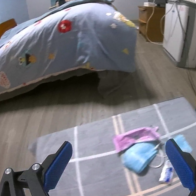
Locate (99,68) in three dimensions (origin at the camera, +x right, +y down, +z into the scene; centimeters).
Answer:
(0.7, -14.7, 57.7)

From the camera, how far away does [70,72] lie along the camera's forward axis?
0.682 m

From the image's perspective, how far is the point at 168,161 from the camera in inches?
8.13

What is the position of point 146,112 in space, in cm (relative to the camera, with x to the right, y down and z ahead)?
(14.3, 4.1, 32.1)

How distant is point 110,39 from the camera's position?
50.4 centimetres

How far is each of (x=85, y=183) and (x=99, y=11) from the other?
2.263 feet

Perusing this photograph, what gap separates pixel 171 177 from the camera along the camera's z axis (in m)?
0.177

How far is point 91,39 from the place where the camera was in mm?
512

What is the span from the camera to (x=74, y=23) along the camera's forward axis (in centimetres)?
49.3

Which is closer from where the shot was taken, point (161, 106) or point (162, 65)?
point (161, 106)

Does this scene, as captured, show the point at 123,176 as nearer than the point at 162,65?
Yes

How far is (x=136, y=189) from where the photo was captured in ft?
0.614

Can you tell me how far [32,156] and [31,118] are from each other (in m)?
0.293

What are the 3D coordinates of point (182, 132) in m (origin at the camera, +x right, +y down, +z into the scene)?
(0.226, 0.092, 0.246)

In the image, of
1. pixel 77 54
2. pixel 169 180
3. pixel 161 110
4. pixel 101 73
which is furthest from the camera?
pixel 101 73

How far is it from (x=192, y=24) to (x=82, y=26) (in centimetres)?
79.3

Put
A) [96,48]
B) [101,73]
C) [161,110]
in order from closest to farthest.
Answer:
[161,110] < [96,48] < [101,73]

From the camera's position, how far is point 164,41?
0.999 meters

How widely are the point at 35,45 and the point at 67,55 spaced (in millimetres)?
227

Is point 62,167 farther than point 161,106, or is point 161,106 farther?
point 161,106

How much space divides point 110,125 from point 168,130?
0.163 m

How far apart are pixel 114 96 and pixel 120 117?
397 mm

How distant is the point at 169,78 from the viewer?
0.750m
